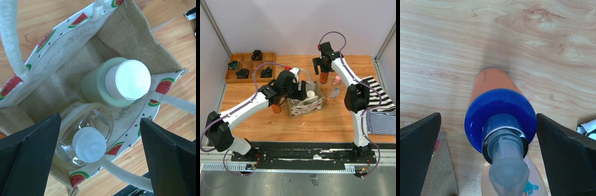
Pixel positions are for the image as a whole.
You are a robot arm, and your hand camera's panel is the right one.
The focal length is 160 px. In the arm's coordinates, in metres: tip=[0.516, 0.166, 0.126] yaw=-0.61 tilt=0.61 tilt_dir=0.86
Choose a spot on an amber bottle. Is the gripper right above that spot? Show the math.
Amber bottle: pixel (491, 81)
Going straight down, the gripper lands at: (487, 117)
Gap right in the image: about 0.005 m
Gap up in the image: about 0.033 m
Image right, in the arm's axes = (cos(yaw), sin(yaw)) = (cos(-0.61), sin(-0.61)) = (0.820, -0.573)
Image up, in the arm's axes = (-sin(yaw), cos(yaw)) = (0.573, 0.820)
Move = gap right * image right + gap up * image up = 0.005 * (0.820, -0.573) + 0.033 * (0.573, 0.820) = (0.023, 0.024) m
Target = tip + move = (0.516, 0.166) + (0.023, 0.024) = (0.539, 0.190) m
Distance to move = sqrt(0.023^2 + 0.024^2) = 0.033 m
Lined up (within 0.02 m)? 0.033 >= 0.02, so no
